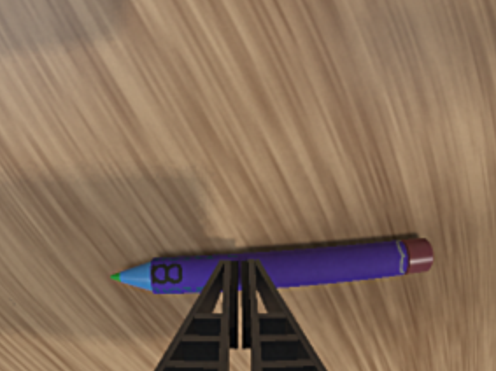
Query: Could you work out how far sideways the hand has to go to line up with the pen at pixel <288, 266>? Use a full sentence.
Result: Laterally, the pen at pixel <288, 266> lies away from the gripper tips by 14 millimeters to the right.
Query: to point at pixel <444, 42> how must the gripper move in left right and up down
Use a full sentence.
Result: The sideways and vertical offset from the gripper's axis to pixel <444, 42> is 54 millimeters to the right and 62 millimeters up.
Query: Distance the end effector must still advance to come level with pixel <444, 42>? Use a full sentence.
Result: For the fingertips to be even with pixel <444, 42>, the arm must advance 11 millimeters.
